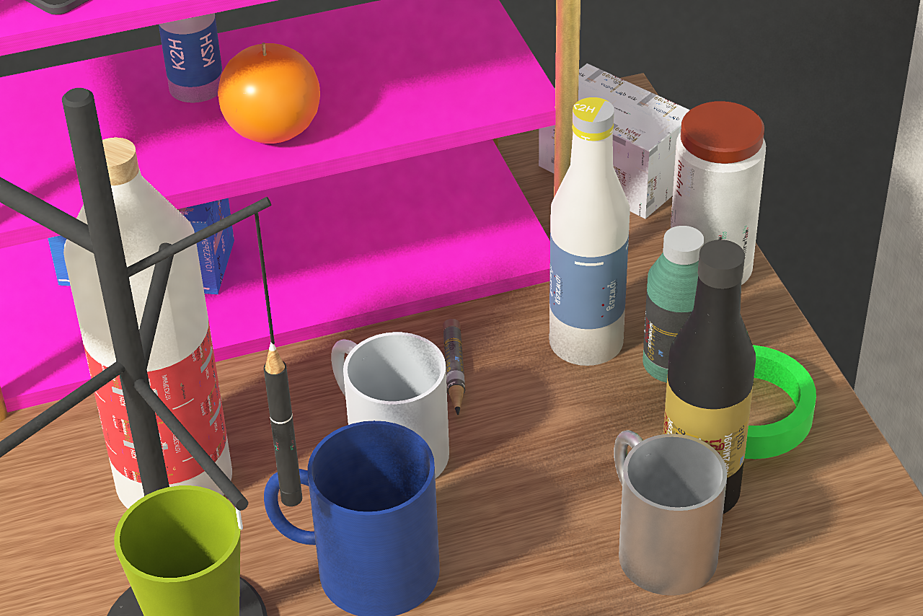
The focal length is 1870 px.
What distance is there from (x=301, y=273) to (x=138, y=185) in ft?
1.169

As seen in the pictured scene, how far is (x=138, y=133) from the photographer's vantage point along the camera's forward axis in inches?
56.44

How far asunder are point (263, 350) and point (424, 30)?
29.2 cm

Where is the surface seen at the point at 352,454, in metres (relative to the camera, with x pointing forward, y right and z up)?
(1.311, -0.076, -0.103)

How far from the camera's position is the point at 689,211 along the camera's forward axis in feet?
4.896

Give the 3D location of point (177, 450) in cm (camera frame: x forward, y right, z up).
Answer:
(133.1, -20.2, -10.2)

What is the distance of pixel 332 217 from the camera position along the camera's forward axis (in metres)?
1.608

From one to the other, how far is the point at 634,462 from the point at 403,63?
39.5 cm

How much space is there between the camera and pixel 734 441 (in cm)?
132.0

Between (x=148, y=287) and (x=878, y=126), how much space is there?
5.578 feet

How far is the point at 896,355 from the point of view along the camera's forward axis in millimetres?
2074

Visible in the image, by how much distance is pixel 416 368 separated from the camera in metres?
1.404

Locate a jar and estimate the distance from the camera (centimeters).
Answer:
(720, 174), 145.4 centimeters

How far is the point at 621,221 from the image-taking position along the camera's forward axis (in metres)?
1.401

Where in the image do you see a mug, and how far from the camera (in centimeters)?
[371,543], 125.3 centimeters

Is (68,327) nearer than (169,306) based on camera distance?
No

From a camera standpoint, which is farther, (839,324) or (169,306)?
(839,324)

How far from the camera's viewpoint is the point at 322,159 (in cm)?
140.5

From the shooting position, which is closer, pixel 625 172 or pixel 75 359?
pixel 75 359
